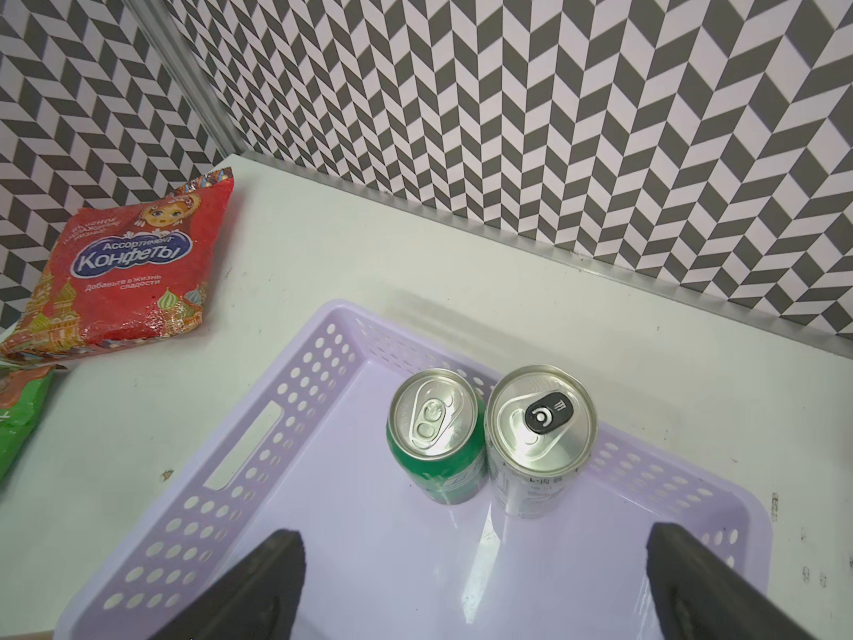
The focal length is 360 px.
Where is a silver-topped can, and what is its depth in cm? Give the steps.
Position in the image: (541, 414)
Edge pixels: (486, 441), (595, 441)
Size in the image = 595 - 486 = 109 px
True size: about 5.3 cm
Distance from the camera = focal length * true size / size in the image = 360 * 5.3 / 109 = 17.5 cm
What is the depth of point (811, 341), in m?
0.358
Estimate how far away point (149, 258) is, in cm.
41.4
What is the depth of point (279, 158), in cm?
57.4
